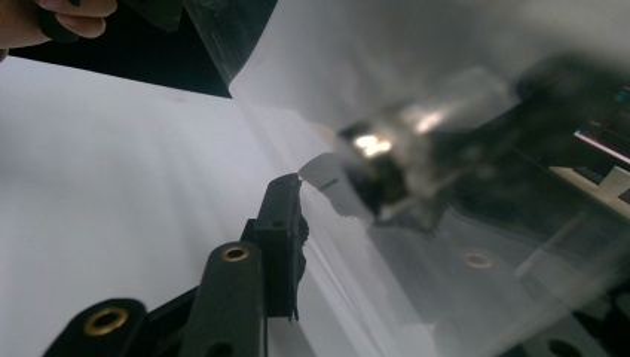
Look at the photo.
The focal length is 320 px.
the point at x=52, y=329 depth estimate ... 20.8 centimetres
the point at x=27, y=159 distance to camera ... 30.6 centimetres
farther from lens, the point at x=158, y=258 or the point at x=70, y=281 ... the point at x=158, y=258
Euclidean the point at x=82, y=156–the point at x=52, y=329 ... 19.3 centimetres
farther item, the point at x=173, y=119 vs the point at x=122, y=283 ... the point at x=173, y=119
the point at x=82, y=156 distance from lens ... 33.8 centimetres
